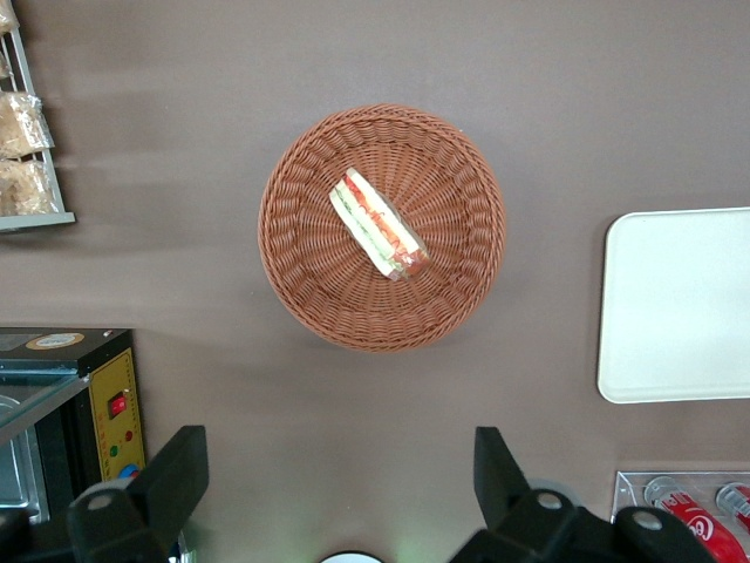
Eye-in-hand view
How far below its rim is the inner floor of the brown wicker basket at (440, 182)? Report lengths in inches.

1.7

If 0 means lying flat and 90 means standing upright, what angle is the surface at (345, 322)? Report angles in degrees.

52

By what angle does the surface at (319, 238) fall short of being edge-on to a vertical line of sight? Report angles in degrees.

89

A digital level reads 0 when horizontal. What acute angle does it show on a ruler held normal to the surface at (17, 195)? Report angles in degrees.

70

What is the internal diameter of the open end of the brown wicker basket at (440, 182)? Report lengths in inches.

10.8

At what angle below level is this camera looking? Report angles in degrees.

78

